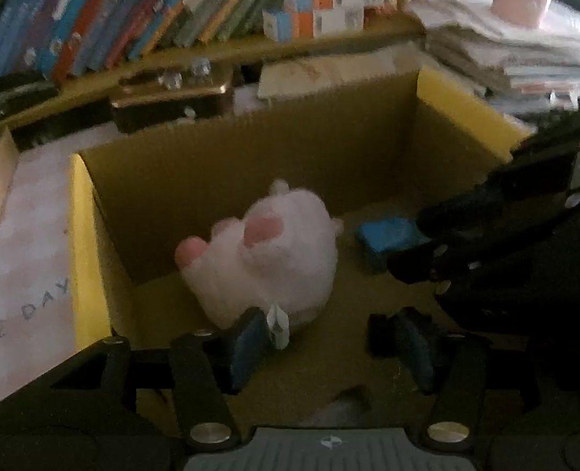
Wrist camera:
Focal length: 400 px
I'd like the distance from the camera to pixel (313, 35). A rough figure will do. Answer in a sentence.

Measured from the camera, pixel (313, 35) is 52 cm away.

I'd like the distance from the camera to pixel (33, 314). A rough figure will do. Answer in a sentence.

Measured from the camera, pixel (33, 314) is 26 cm away.

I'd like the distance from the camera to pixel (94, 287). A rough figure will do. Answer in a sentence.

Measured from the camera, pixel (94, 287) is 14 cm away.

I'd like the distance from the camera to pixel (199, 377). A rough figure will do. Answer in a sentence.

Measured from the camera, pixel (199, 377) is 8 cm away.

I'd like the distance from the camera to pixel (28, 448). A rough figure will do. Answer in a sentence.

Measured from the camera, pixel (28, 448) is 5 cm away.

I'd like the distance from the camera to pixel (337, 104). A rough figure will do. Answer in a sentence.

Measured from the camera, pixel (337, 104) is 24 cm away.

